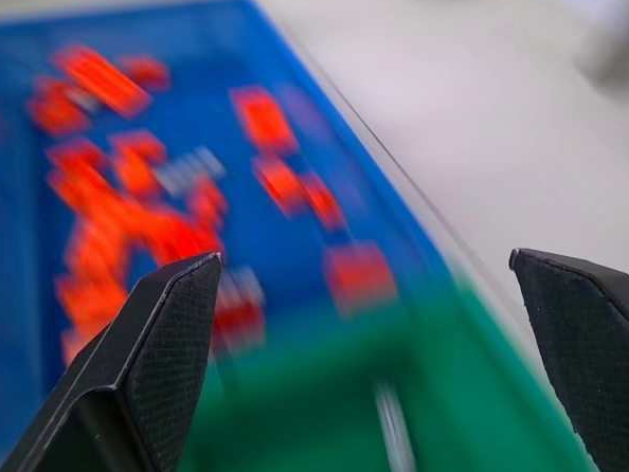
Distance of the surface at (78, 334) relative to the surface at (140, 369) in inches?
7.7 inches
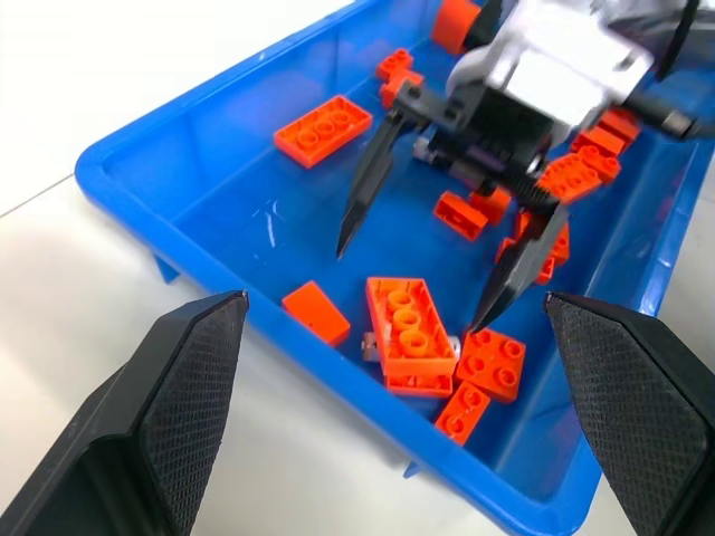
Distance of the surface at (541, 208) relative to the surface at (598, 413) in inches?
5.4 inches
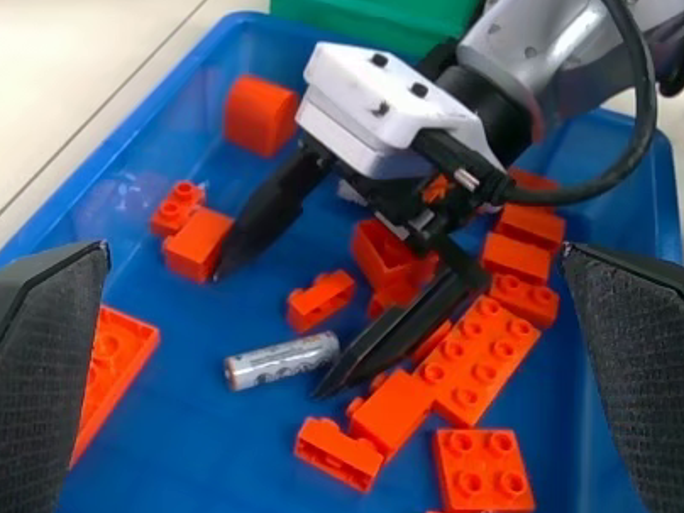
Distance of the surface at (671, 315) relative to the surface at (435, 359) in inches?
7.6 inches
